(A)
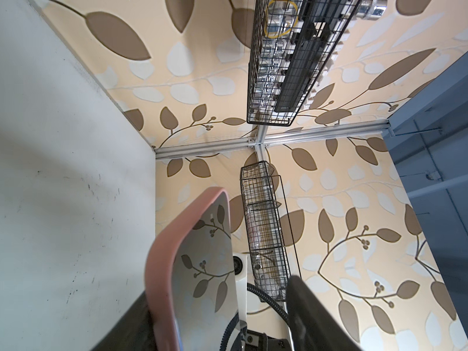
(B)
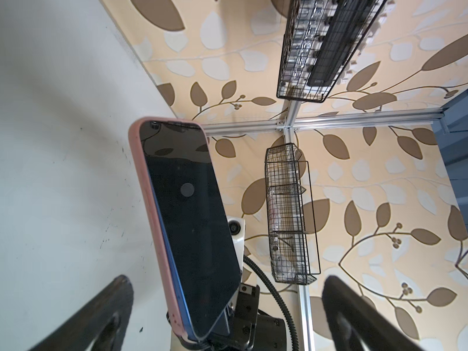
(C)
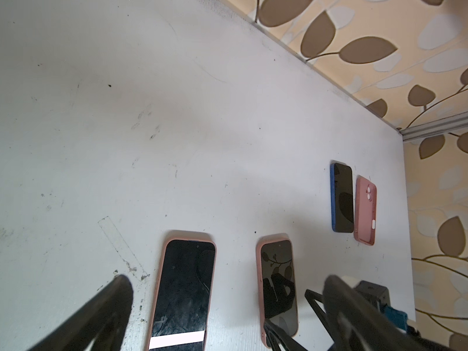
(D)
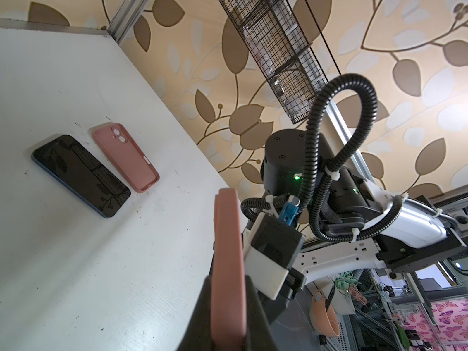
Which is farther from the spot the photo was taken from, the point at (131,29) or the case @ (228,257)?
The point at (131,29).

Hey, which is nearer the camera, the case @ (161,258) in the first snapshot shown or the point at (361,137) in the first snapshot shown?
The case @ (161,258) in the first snapshot shown.

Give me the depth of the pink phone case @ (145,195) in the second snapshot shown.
0.127 m.

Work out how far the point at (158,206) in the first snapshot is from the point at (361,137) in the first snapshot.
0.870 m.

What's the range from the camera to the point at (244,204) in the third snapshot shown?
0.327 m.

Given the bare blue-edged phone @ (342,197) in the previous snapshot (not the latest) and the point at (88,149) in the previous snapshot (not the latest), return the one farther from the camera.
The bare blue-edged phone @ (342,197) in the previous snapshot (not the latest).

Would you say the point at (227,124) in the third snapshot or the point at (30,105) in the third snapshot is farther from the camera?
The point at (227,124) in the third snapshot.

